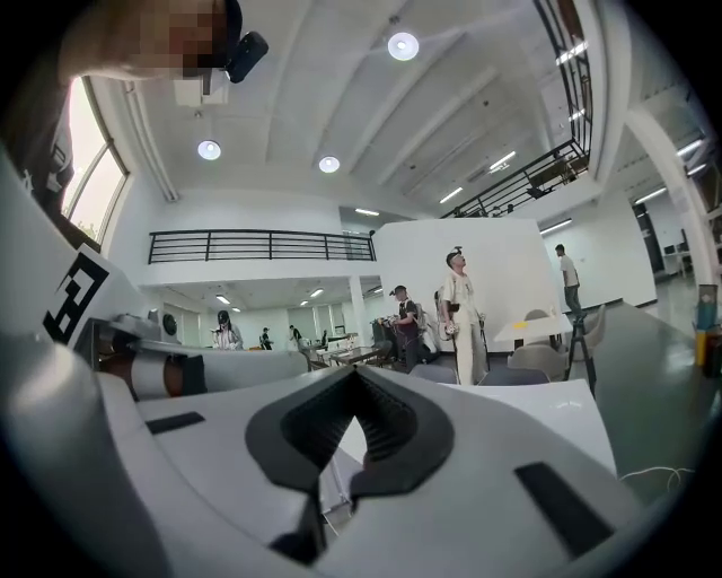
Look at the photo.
Which has the larger distance to the camera, the spot at (429,146) or the spot at (429,165)?
Answer: The spot at (429,165)
What distance is there between the spot at (236,242) and the spot at (385,154)? A rough figure will do.
Answer: 16 feet
Estimate how far from the lens the spot at (236,242) is. A rough figure will do.
Answer: 11 feet
Along the viewing direction, how far away is the spot at (225,157)? A rough figure will do.
Answer: 11 feet
Let me check the distance from the spot at (429,165) to the spot at (445,224). A rough figure will do.
Answer: 11 feet
How much distance separates the camera from the spot at (445,224)? A rough figure will do.
Answer: 10 feet
Give me the range from the camera to the spot at (509,228). A rough figure will do.
Answer: 7 feet
